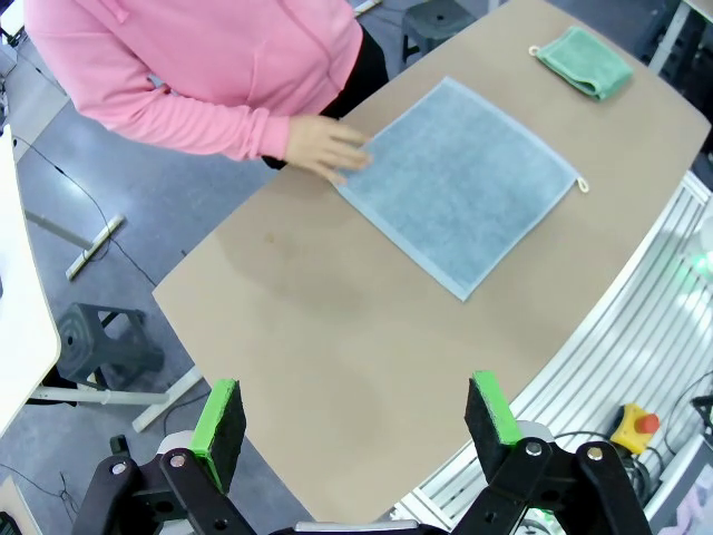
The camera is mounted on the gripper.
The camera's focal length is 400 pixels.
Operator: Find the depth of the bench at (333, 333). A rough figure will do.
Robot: Around 0.67 metres.
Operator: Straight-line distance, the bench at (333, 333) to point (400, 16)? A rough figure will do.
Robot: I'd say 2.12 metres.
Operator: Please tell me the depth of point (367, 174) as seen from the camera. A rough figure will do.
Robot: Estimated at 0.74 metres.
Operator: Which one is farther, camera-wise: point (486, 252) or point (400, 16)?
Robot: I'd go with point (400, 16).
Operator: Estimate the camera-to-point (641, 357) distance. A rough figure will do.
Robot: 0.68 metres or so.
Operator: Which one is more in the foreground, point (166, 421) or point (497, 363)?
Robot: point (497, 363)
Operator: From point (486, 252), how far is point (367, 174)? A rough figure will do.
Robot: ~0.26 metres
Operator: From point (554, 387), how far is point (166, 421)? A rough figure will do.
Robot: 1.60 metres
